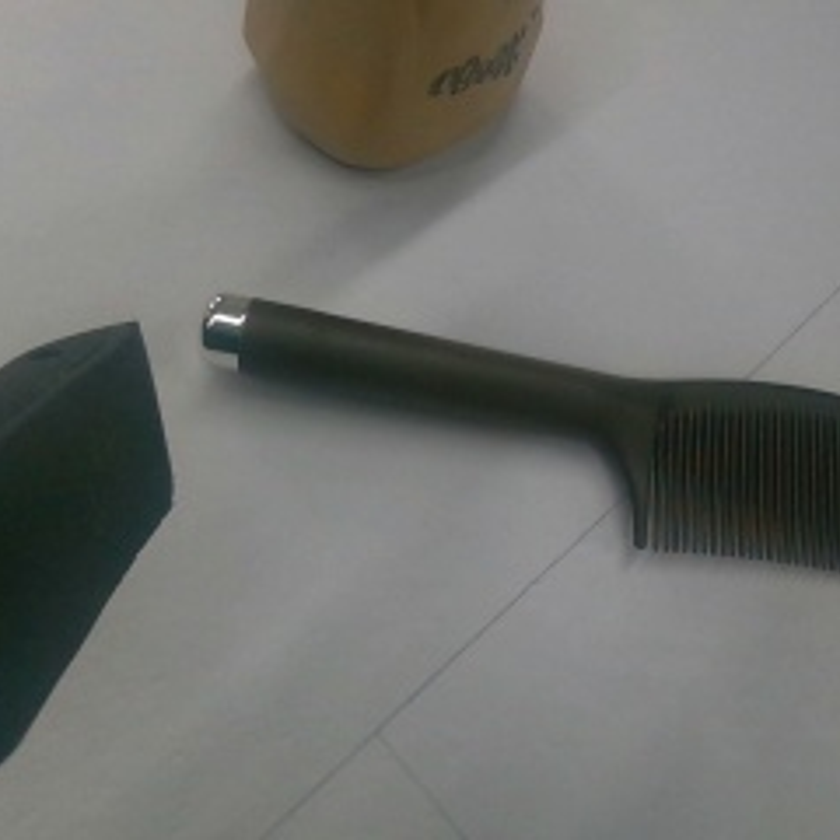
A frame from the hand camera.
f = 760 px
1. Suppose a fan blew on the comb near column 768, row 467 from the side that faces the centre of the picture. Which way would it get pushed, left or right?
right
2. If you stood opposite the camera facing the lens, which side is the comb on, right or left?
left
